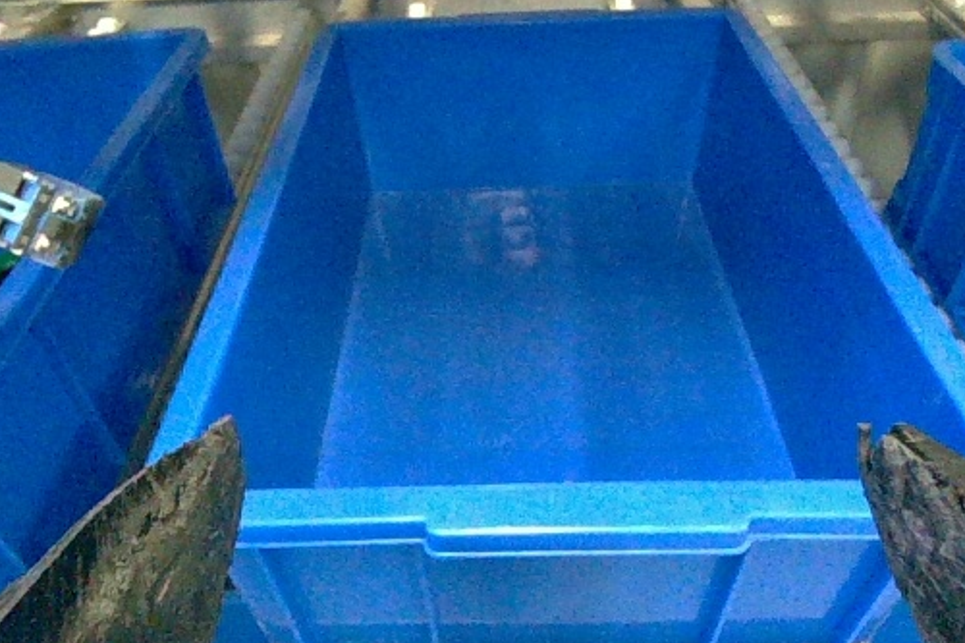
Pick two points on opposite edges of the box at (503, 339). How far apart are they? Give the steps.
Actual size ~ 35.3 cm
Opposite edges: (193, 346), (948, 329)
Size in pixels = sqrt((948 - 193)**2 + (346 - 329)**2) = 755 px
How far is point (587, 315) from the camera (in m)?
0.631
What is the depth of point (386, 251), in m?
0.707
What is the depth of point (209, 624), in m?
0.092
